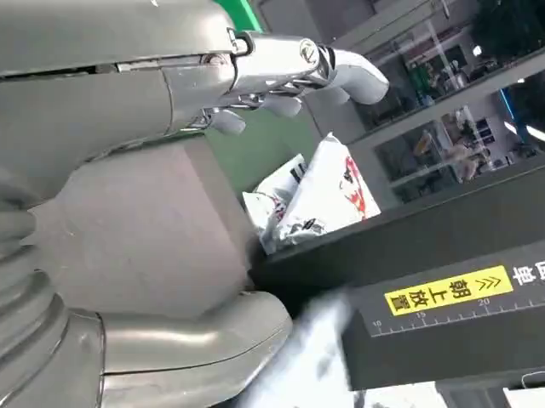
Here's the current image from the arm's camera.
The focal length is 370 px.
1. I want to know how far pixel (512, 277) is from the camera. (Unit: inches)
Estimated at 9.6 inches.
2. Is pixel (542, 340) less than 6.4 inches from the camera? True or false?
false
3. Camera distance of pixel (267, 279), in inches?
About 13.2 inches.
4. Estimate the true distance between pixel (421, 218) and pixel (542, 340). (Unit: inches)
Close to 4.5 inches.
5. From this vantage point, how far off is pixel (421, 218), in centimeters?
Close to 26.0 centimeters.
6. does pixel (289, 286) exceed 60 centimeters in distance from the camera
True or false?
false
